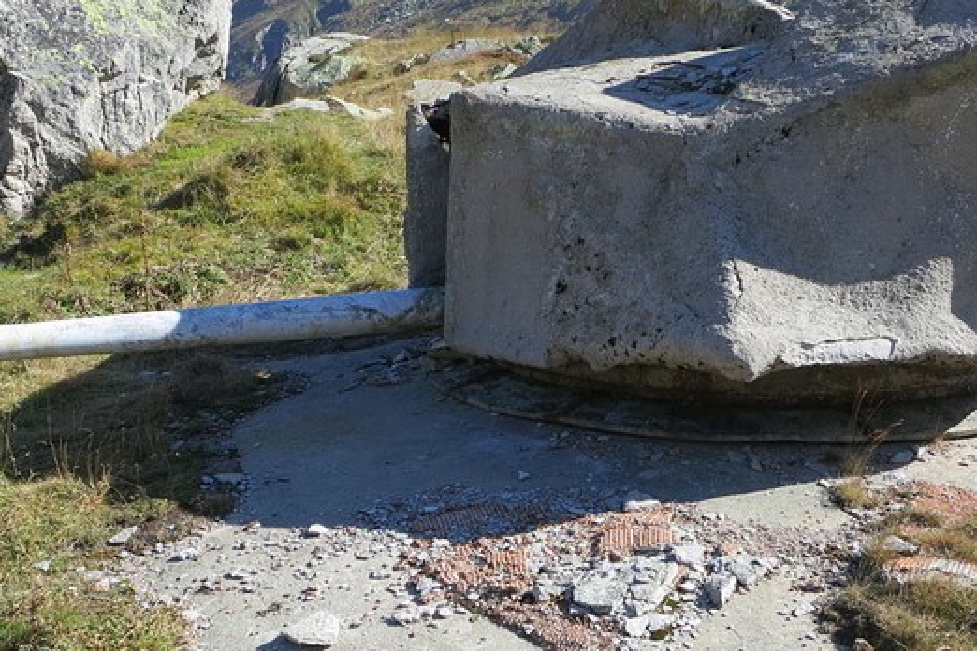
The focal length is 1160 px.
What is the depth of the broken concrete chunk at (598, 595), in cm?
467.0
